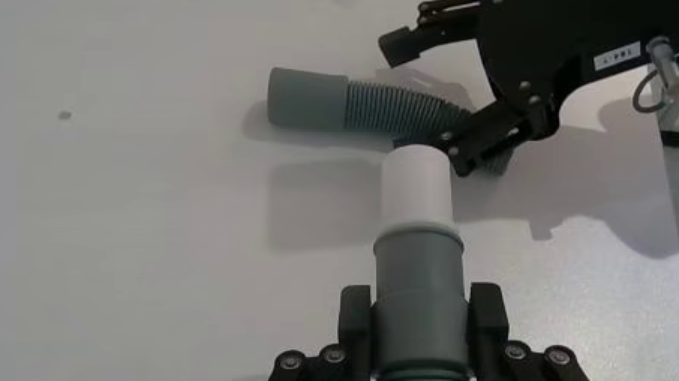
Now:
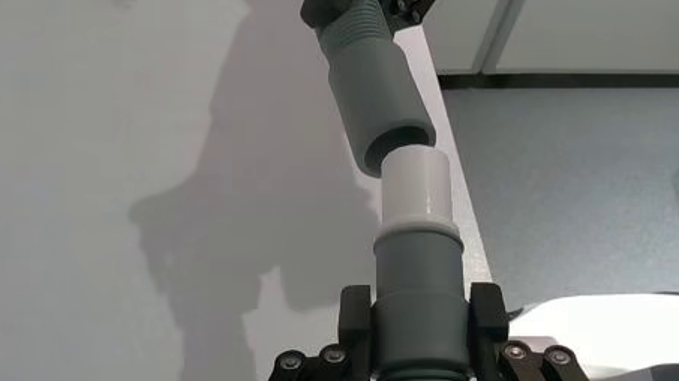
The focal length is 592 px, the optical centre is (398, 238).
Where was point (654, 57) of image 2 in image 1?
out of view
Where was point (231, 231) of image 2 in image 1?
hidden
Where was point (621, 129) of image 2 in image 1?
out of view
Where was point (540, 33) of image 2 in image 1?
out of view
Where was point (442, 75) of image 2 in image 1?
hidden
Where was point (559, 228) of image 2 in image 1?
out of view
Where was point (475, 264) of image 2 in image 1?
out of view
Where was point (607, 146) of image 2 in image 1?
out of view
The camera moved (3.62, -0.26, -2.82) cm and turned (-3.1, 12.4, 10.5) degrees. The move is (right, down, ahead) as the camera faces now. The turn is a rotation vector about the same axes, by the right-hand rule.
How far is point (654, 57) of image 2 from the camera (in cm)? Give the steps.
Match in image 1: out of view, so can't triangulate
Depth ≈ 182.4 cm
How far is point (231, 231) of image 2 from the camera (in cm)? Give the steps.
Match in image 1: hidden, so can't triangulate
Depth ≈ 30.4 cm
